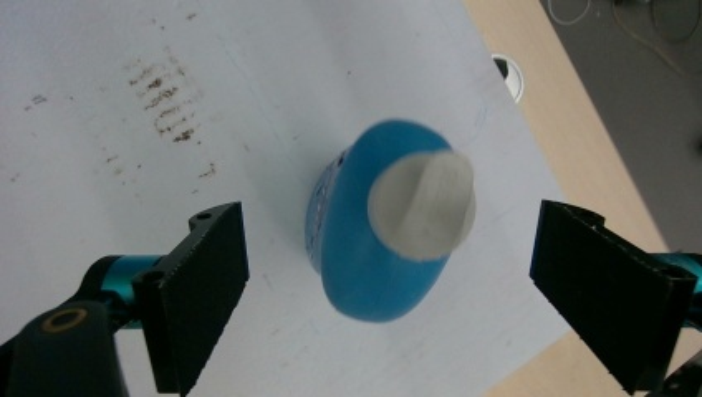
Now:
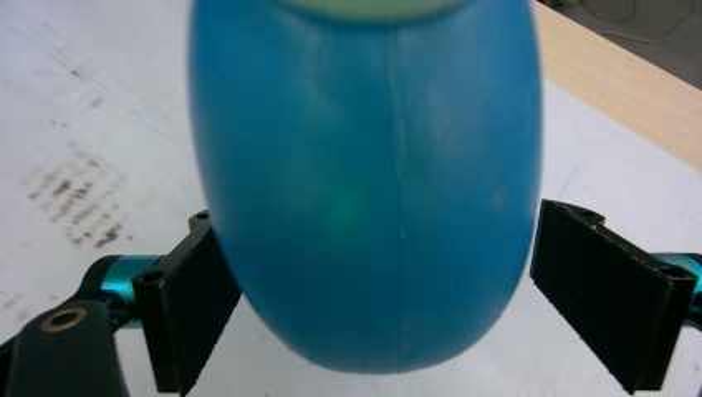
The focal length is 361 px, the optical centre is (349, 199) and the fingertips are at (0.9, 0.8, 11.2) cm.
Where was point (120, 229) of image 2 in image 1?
[192, 133]
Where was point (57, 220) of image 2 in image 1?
[147, 109]
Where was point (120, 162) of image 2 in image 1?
[201, 79]
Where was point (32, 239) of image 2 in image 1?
[128, 117]
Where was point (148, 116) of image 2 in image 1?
[230, 45]
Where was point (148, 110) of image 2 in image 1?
[231, 39]
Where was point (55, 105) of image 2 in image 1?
[157, 4]
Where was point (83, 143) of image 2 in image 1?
[175, 50]
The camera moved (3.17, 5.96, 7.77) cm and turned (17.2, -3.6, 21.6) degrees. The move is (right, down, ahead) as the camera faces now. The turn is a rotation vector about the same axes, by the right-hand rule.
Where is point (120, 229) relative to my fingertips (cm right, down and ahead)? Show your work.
Same point in image 1: (192, 133)
Lens distortion: small
Without the rotation = (192, 133) rotated by (-17.2, 3.6, -21.6) degrees = (223, 298)
Parallax in x = 223 - 120 = 103 px
Pixels from centre = 223 - 349 = -126 px
Depth = (focal length * move right - pixels from centre * move ahead) / parallax = (361 * 3.17 - (-126) * 7.77) / 103 = (1144.37 - (-979.02)) / 103 = 2123.39 / 103 = 20.6 cm
Right of the camera = (x - centre x) * depth / focal length = (120 - 349) * 20.6 / 361 = -13.1 cm
Down from the camera = (y - centre y) * depth / focal length = (229 - 199) * 20.6 / 361 = 1.7 cm
From the fingertips = (right, down, depth) - fingertips = (-13.1, 1.7, 20.6) - (0.9, 0.8, 11.2) = (-14.0, 0.9, 9.4) cm
Between the fingers? no
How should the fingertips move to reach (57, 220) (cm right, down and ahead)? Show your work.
Same point in image 1: (147, 109)
Lens distortion: small
Without the rotation = (147, 109) rotated by (-17.2, 3.6, -21.6) degrees = (177, 291)
Parallax in x = 177 - 57 = 120 px
Pixels from centre = 177 - 349 = -172 px
Depth = (focal length * move right - pixels from centre * move ahead) / parallax = (361 * 3.17 - (-172) * 7.77) / 120 = (1144.37 - (-1336.44)) / 120 = 2480.81 / 120 = 20.7 cm
Right of the camera: about -17.0 cm
Down from the camera: about 1.3 cm
From the fingertips = (right, down, depth) - fingertips = (-17.0, 1.3, 20.7) - (0.9, 0.8, 11.2) = (-17.9, 0.5, 9.5) cm
Between the fingers? no
